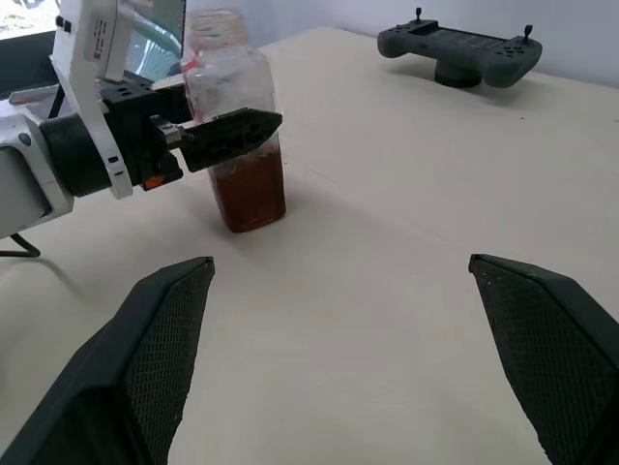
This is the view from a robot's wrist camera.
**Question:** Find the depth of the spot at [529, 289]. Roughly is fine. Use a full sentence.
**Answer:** Measured from the camera, the spot at [529, 289] is 8 centimeters away.

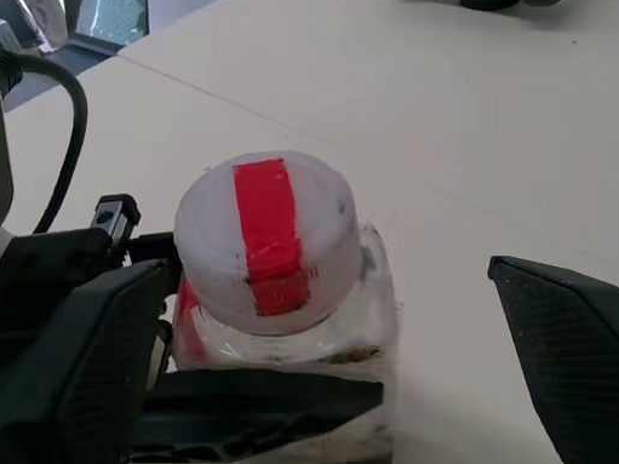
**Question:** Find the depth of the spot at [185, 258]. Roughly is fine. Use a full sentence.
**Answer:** Measured from the camera, the spot at [185, 258] is 9 centimeters away.

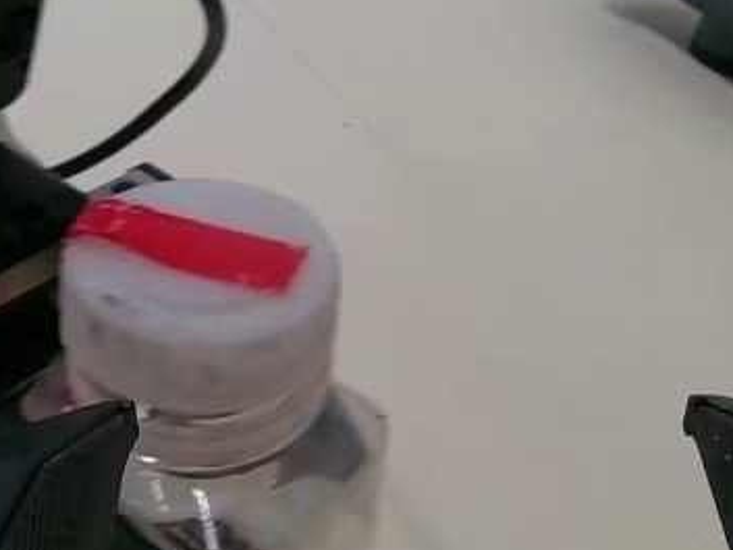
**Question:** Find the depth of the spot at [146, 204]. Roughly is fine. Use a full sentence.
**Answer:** Measured from the camera, the spot at [146, 204] is 13 centimeters away.

